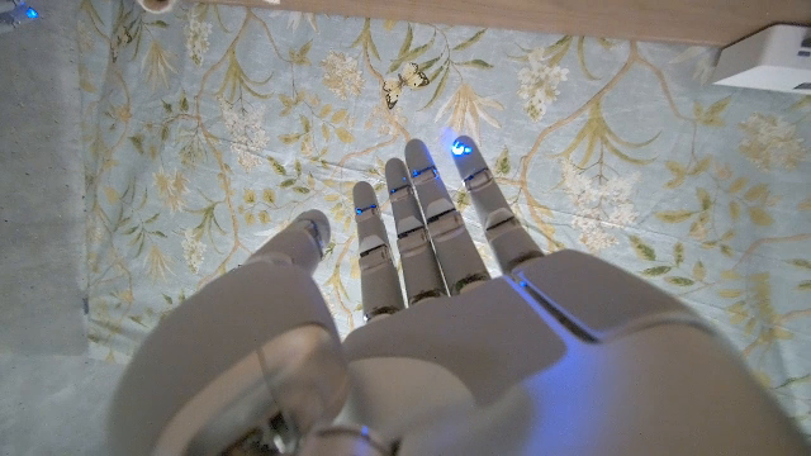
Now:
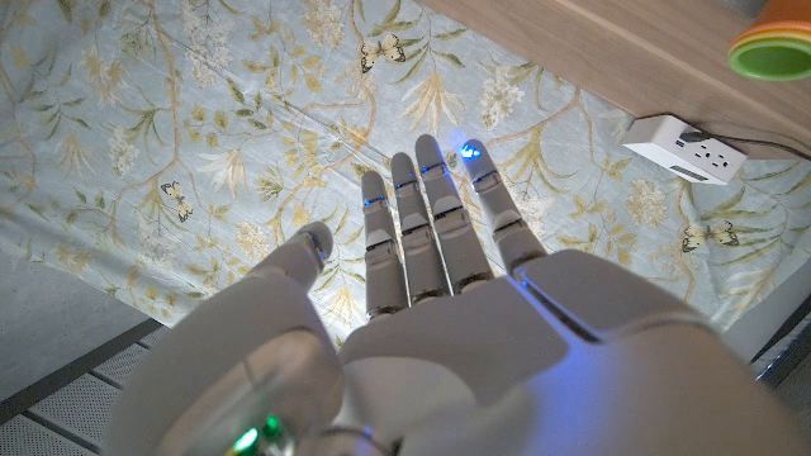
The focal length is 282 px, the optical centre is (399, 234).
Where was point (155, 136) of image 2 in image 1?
[217, 227]
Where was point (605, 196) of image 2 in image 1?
[707, 151]
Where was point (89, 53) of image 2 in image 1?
[158, 174]
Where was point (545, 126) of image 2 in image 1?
[604, 95]
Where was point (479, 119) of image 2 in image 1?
[523, 113]
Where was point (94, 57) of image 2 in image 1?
[162, 176]
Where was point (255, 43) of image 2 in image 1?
[286, 117]
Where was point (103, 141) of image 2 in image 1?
[177, 245]
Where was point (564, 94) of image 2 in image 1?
[617, 54]
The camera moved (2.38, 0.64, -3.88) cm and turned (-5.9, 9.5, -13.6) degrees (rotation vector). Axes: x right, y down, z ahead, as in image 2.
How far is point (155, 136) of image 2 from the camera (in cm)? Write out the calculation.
Match in image 1: (217, 227)
Lens distortion: small
With the camera's turn undone = (217, 227) rotated by (5.9, -9.5, 13.6) degrees = (150, 139)
Parallax in x = 150 − 155 = -5 px, too small to triangulate
Depth ≈ 60.5 cm
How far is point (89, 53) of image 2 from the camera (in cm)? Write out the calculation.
Match in image 1: (158, 174)
Lens distortion: small, but non-square pixels can throw off triangulation
Depth ≈ 58.5 cm
